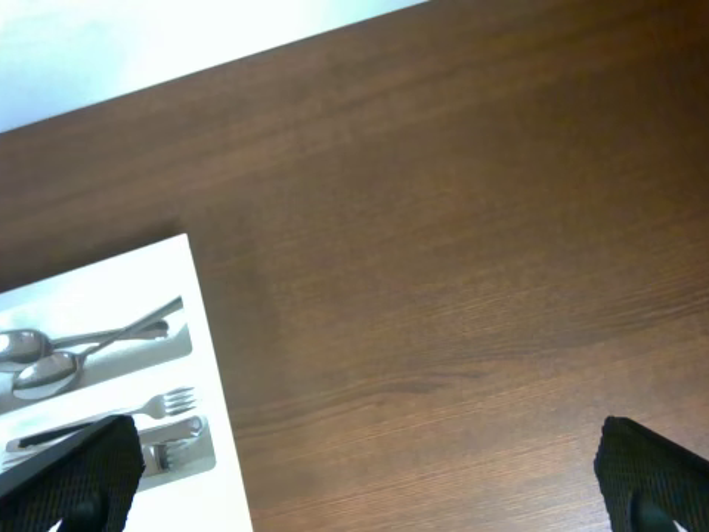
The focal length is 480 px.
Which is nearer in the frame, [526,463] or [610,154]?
[526,463]

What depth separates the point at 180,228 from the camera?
1.715ft

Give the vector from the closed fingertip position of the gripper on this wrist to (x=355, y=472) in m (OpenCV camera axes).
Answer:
(-0.001, 0.156, 0.347)

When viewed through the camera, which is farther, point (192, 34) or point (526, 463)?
point (192, 34)

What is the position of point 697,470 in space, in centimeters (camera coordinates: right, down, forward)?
(5.0, 3.0, 6.8)

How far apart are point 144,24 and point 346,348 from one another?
38.9 cm

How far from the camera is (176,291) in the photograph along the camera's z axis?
49.3cm

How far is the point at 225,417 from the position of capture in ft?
1.37

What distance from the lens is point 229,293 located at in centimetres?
49.8

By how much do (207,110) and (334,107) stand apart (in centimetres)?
14.9

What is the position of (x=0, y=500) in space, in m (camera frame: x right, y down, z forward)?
(-0.046, 0.030, 0.063)

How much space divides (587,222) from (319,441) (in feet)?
1.11

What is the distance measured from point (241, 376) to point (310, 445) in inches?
3.77

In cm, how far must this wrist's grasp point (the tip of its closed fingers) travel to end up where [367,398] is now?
37.3

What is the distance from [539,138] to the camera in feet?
1.64

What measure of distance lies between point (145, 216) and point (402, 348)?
31.5cm

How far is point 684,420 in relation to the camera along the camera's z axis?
1.380 feet

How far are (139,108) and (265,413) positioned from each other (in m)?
0.38

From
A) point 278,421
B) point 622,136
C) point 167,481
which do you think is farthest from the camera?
point 622,136

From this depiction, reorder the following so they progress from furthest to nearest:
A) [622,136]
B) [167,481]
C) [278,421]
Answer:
[622,136], [278,421], [167,481]

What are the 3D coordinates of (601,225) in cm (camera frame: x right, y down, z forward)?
(24.7, -4.0, 47.1)

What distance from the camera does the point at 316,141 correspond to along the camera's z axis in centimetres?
53.0

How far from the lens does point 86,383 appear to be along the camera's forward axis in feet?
1.59

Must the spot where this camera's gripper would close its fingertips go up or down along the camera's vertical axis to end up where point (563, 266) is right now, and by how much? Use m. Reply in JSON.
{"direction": "up", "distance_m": 0.034}

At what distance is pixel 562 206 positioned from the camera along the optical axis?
48.1 centimetres

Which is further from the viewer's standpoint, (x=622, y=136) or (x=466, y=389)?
(x=622, y=136)

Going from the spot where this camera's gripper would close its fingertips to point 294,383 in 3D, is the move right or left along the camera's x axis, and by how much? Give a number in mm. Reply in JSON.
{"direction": "left", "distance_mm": 60}
